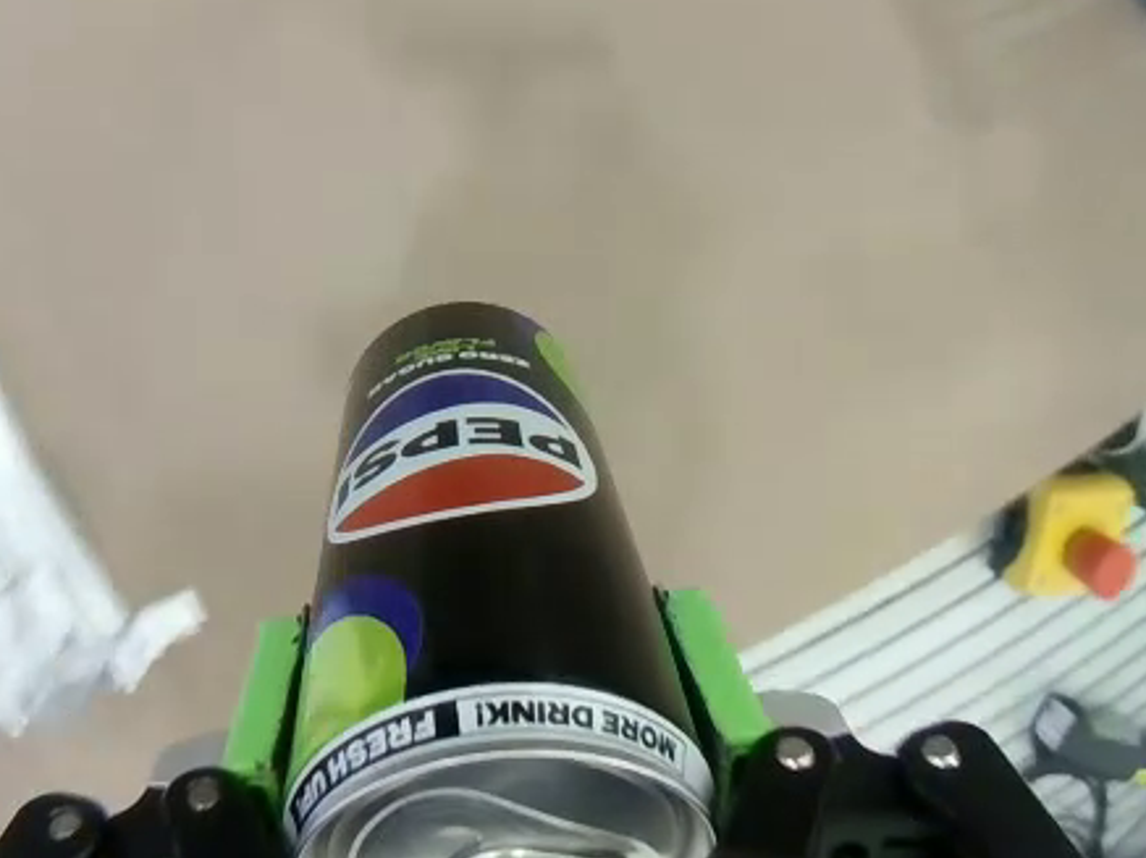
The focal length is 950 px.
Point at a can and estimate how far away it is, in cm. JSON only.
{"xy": [496, 772], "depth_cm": 9.6}
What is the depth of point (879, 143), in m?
0.382
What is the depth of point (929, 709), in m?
0.606
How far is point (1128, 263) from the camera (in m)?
0.397
